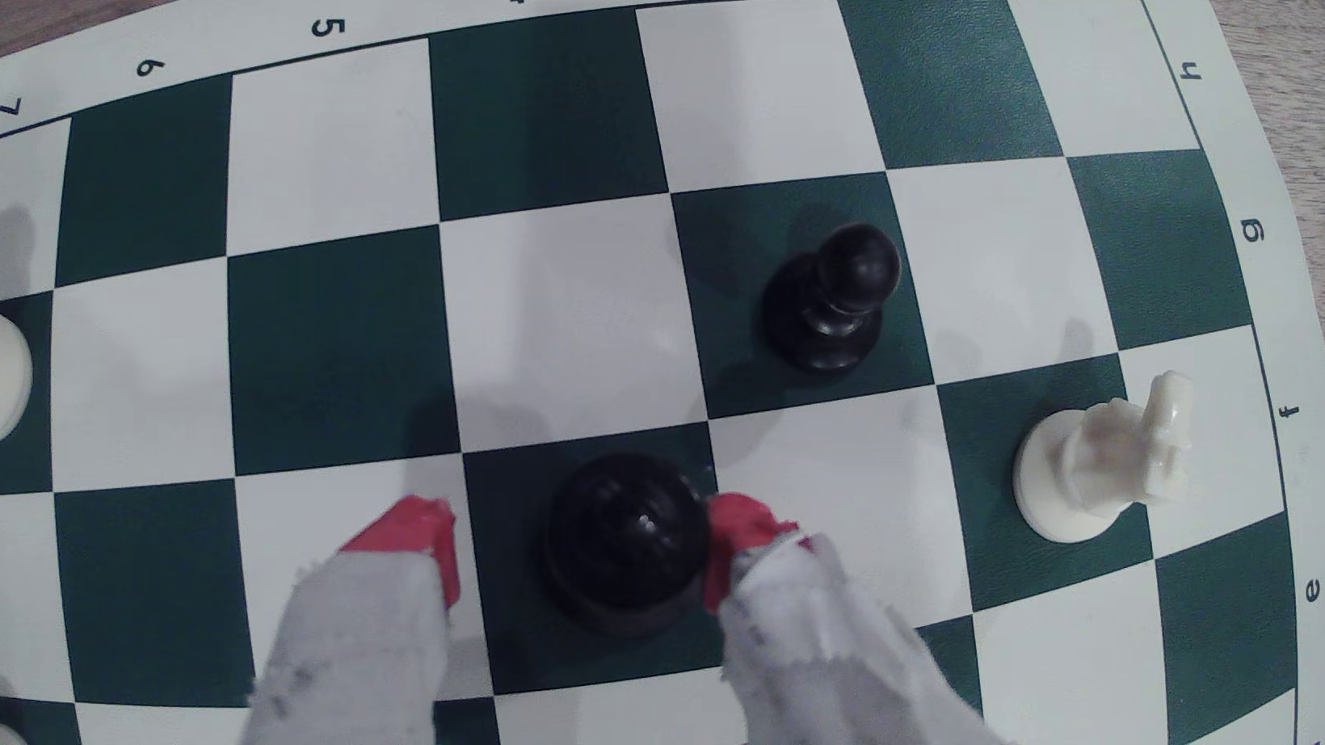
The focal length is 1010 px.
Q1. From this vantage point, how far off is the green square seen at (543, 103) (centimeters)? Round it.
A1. Roughly 16 cm.

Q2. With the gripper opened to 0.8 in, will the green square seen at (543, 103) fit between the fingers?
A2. No.

